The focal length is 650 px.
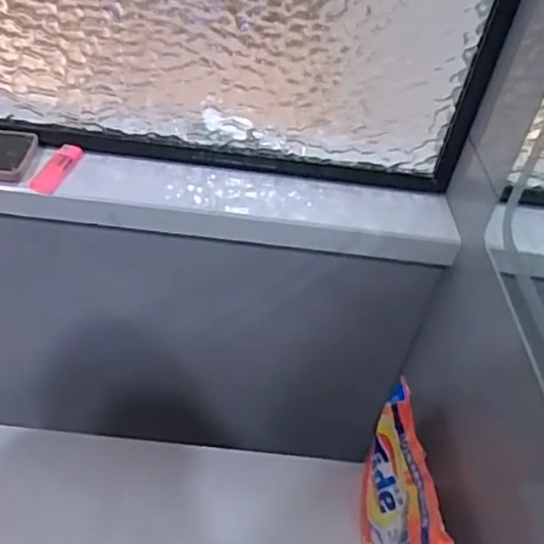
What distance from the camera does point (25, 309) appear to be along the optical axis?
0.748m

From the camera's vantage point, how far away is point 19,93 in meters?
0.645

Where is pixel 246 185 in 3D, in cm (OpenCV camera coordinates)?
(-2.9, -9.5, 70.4)

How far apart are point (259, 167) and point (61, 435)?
39.1 centimetres

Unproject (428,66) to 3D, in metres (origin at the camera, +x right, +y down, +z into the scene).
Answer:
(0.156, -0.204, 0.641)

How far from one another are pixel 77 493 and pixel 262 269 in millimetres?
321

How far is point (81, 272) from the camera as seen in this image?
2.332ft

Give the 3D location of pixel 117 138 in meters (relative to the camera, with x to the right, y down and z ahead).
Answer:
(-0.165, -0.143, 0.679)

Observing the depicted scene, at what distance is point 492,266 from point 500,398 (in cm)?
12.8

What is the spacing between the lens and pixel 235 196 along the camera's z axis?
2.346 ft

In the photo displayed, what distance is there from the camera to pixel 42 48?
0.614 meters

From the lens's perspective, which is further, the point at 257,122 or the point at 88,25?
the point at 257,122

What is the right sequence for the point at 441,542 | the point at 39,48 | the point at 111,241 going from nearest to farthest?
the point at 441,542 → the point at 39,48 → the point at 111,241

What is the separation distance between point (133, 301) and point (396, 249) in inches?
11.85

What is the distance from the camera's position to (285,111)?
662mm

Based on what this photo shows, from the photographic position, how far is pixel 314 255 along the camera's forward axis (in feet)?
2.232

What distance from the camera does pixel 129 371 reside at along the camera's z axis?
811 millimetres

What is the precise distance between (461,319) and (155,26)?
0.432 meters

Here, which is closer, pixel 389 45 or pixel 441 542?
pixel 441 542

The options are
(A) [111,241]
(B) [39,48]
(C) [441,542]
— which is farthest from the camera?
(A) [111,241]

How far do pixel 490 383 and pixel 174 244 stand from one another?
1.128ft

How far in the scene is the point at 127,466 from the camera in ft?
2.447
